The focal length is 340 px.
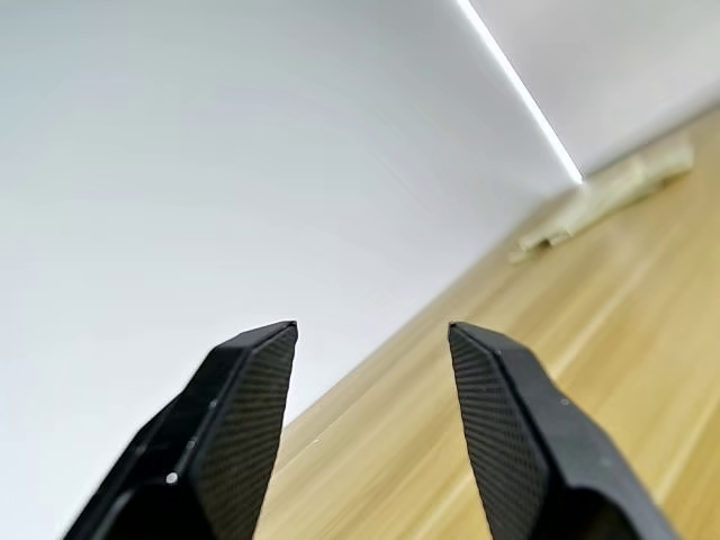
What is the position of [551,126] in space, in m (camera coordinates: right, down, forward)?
(0.477, -0.420, 0.871)

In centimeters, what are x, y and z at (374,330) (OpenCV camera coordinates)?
(1.7, 7.3, 63.3)

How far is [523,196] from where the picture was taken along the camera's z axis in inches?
31.90

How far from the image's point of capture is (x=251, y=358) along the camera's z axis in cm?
7.0

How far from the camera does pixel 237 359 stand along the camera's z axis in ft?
0.225

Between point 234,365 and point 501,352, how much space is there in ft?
0.181

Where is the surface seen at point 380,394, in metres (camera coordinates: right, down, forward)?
(0.024, 0.152, 0.500)

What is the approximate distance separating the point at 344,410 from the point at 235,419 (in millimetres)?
492

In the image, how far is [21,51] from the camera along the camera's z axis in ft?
1.553

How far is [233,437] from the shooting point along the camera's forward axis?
0.062 metres

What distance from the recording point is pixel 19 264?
0.439m

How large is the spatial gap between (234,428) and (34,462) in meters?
0.554

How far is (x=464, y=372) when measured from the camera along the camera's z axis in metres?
0.088

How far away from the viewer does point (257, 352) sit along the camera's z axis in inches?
2.84

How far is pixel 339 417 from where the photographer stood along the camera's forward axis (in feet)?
1.694

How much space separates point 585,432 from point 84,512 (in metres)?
0.078

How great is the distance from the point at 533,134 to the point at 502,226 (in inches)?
10.24
